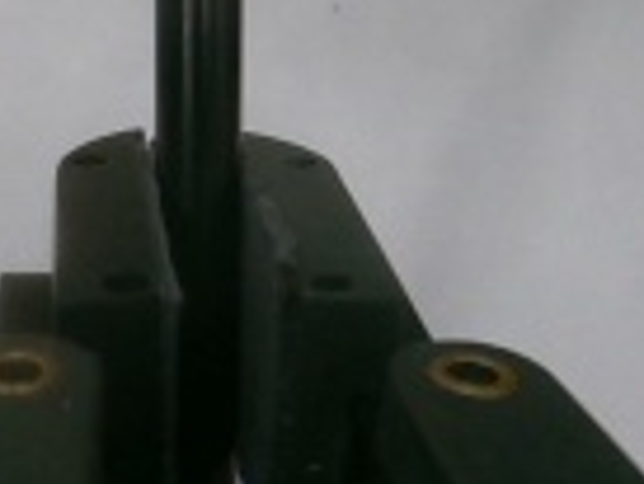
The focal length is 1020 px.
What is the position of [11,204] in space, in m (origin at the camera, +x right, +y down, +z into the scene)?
(-0.060, -0.008, 0.193)

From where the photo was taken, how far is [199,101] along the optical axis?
3.33 inches

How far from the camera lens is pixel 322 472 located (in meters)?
0.074

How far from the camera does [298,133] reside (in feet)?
0.674

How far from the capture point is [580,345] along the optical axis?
7.30 inches

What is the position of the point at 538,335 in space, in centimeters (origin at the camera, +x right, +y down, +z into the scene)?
(3.6, 1.7, 18.6)

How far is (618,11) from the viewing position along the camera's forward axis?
22.6cm

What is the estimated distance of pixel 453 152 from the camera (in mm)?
205

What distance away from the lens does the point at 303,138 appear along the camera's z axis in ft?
0.671

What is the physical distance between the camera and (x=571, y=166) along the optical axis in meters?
0.205

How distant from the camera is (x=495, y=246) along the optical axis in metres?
0.195

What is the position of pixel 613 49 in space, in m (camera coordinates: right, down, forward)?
(0.056, -0.038, 0.221)
